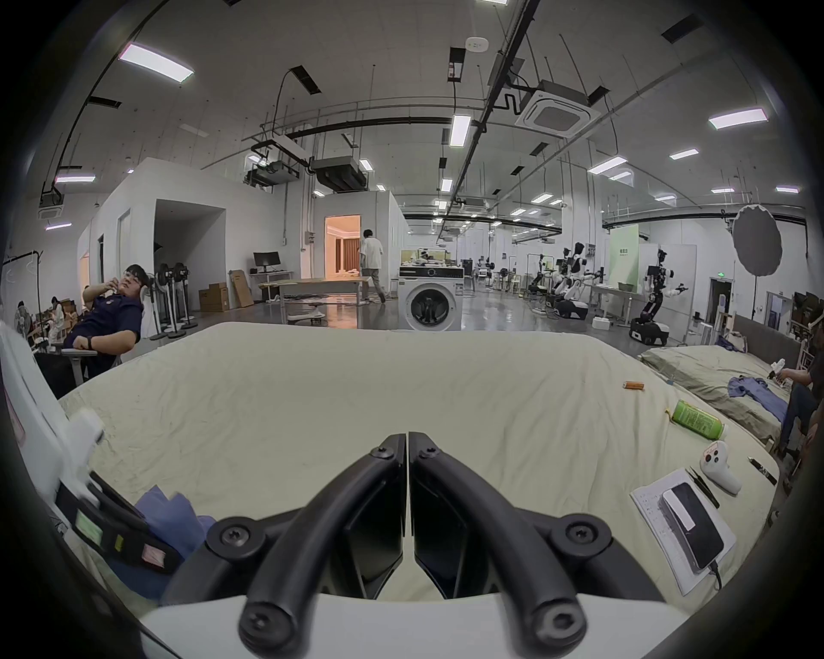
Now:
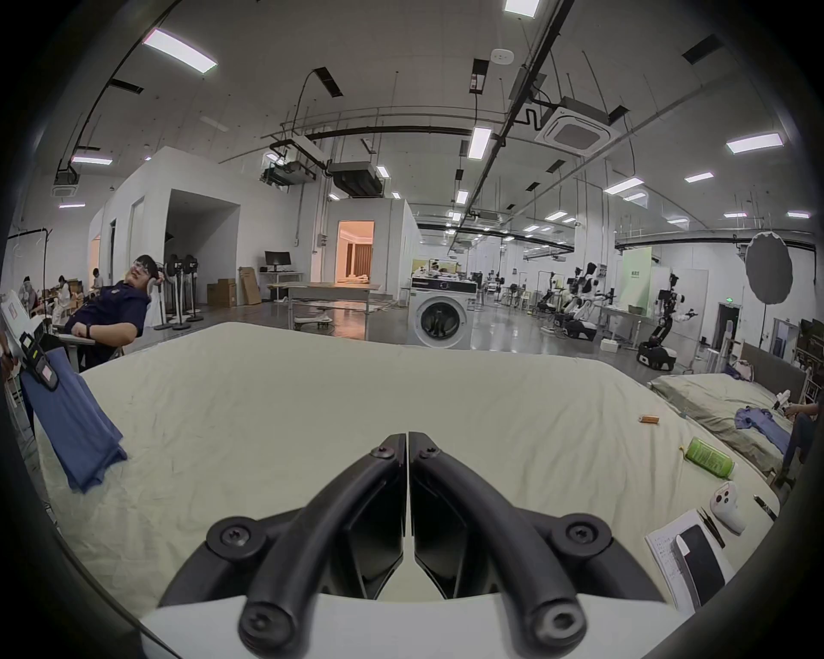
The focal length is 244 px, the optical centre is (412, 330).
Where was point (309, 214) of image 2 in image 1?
[295, 213]
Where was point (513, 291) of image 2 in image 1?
[504, 275]
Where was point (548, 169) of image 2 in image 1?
[531, 152]
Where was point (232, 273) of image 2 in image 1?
[222, 277]
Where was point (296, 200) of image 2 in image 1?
[281, 199]
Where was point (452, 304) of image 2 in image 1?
[440, 290]
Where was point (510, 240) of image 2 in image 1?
[498, 224]
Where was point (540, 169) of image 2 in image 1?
[523, 152]
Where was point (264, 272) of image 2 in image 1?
[254, 273]
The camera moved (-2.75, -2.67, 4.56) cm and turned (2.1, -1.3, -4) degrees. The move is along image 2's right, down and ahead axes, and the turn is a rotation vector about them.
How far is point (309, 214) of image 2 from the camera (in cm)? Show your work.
In image 1: (295, 213)
Lens distortion: too large to triangulate
Estimated depth ≈ 607.0 cm
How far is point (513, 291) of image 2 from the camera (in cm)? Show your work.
In image 1: (504, 275)
Lens distortion: small
With the camera's turn undone = (504, 275) rotated by (-2.1, 1.3, 4) degrees = (513, 291)
Disparity in x = 513 - 513 = 0 px, too small to triangulate
Estimated depth ≈ 759.2 cm
